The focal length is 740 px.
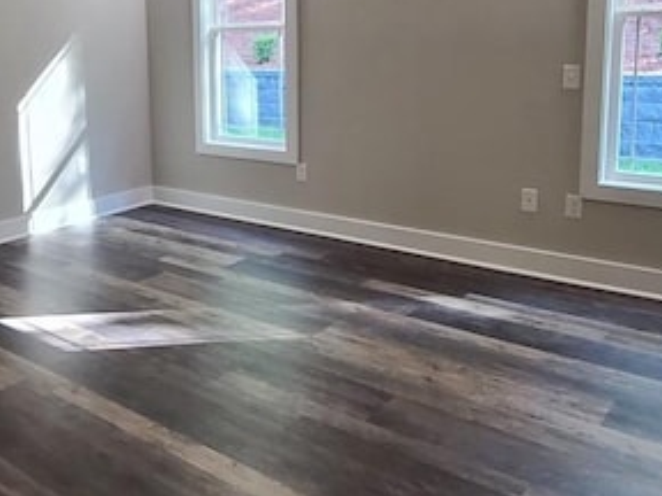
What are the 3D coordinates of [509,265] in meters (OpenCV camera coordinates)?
(0.96, 0.07, 4.52)

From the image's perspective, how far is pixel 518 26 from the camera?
4.15 metres

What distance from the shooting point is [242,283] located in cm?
412

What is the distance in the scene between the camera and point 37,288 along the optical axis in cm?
391

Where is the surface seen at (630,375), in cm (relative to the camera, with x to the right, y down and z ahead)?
(112, 46, 328)

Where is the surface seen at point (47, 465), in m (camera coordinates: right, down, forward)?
(-0.92, 0.70, 2.39)

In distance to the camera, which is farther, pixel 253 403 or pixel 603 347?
pixel 603 347

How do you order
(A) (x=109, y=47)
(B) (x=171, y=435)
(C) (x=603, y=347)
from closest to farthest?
1. (B) (x=171, y=435)
2. (C) (x=603, y=347)
3. (A) (x=109, y=47)

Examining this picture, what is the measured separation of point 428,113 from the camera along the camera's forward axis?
4.56 metres

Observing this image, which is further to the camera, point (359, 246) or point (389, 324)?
point (359, 246)

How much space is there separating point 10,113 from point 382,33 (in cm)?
250

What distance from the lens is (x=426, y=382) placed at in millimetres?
3100

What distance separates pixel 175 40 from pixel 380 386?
3.46 meters

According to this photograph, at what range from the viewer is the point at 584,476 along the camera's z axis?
2.58 m

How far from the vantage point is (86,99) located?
5159mm

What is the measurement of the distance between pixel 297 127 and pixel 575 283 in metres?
1.92

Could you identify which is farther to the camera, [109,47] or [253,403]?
[109,47]

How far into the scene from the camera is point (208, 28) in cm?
530

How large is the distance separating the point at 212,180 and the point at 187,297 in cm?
187

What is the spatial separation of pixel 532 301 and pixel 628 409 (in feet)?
3.52

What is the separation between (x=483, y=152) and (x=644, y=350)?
55.0 inches

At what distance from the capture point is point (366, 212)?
495 cm

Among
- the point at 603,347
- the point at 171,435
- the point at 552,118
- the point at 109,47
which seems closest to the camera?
the point at 171,435
